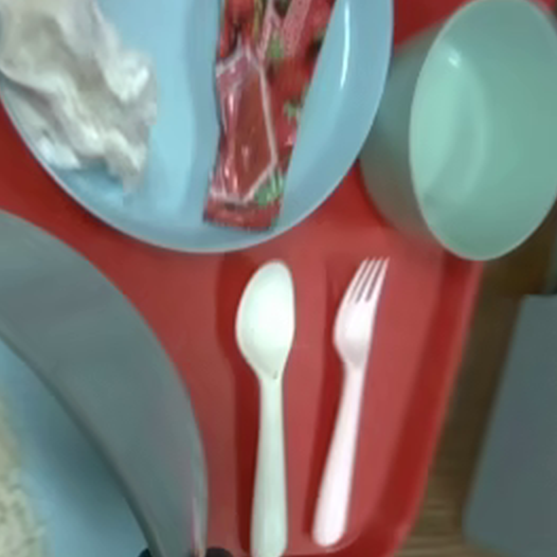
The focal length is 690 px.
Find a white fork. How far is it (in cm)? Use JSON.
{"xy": [352, 335], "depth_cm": 35.1}
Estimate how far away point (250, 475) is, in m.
0.342
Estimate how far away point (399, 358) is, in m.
0.383
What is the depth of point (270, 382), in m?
0.325
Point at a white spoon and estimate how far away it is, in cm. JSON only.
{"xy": [267, 297], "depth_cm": 31.5}
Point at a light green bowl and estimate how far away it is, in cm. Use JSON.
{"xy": [466, 155], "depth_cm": 36.9}
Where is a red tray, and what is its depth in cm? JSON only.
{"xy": [183, 286], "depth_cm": 30.3}
